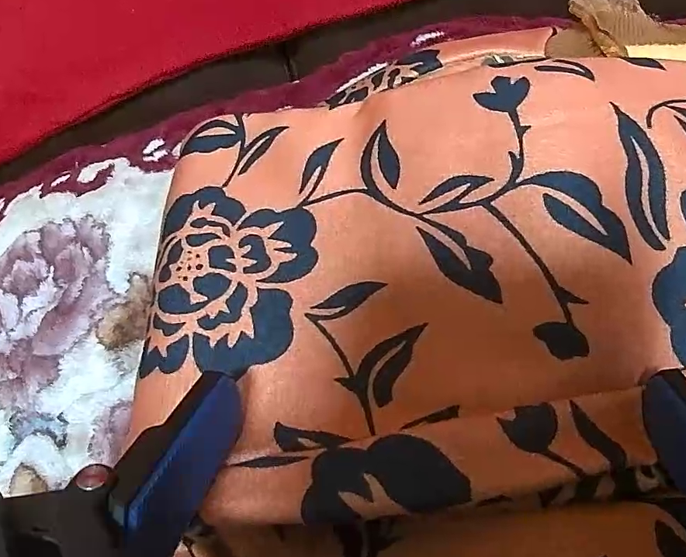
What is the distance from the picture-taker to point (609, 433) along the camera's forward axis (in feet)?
0.30

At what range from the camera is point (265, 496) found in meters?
0.10

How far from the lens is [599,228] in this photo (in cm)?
11.5

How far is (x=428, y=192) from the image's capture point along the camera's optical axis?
0.14 m

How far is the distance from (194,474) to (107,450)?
11.7cm

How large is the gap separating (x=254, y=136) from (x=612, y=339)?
0.495 feet

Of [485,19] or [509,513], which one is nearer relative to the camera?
[509,513]

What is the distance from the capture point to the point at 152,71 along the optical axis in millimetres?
353

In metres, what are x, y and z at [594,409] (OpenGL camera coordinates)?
(0.055, -0.031, -0.095)

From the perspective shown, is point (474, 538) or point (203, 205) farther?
point (203, 205)

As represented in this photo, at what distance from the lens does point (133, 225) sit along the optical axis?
25.9 centimetres

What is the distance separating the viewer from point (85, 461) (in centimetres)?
18.0

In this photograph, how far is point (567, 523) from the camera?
9.0 centimetres

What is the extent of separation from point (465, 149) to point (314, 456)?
0.10 meters

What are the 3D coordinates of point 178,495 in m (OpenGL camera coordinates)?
(-0.035, -0.043, -0.087)

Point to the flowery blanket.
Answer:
(13, 325)

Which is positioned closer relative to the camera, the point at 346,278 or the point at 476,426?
the point at 476,426

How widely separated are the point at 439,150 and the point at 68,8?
40.6 centimetres
